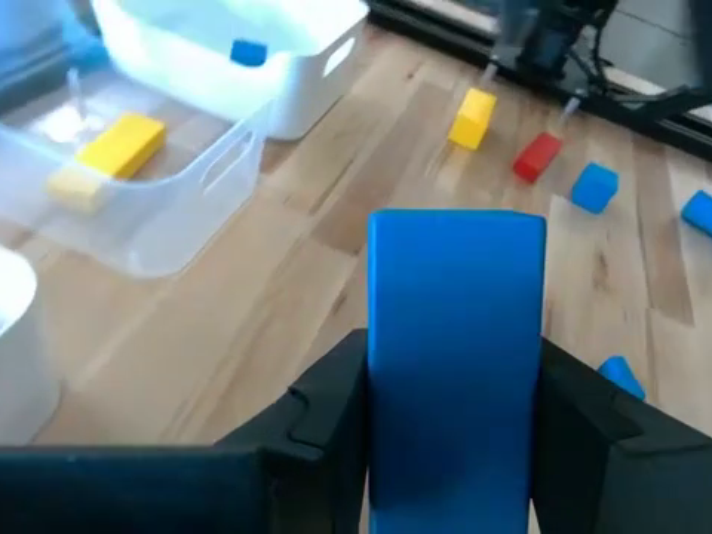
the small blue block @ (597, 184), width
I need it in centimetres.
3.5 centimetres

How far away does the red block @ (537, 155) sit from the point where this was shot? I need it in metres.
0.463 metres

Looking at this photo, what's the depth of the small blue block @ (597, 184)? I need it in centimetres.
43.6 centimetres

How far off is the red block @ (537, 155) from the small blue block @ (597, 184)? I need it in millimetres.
63 millimetres

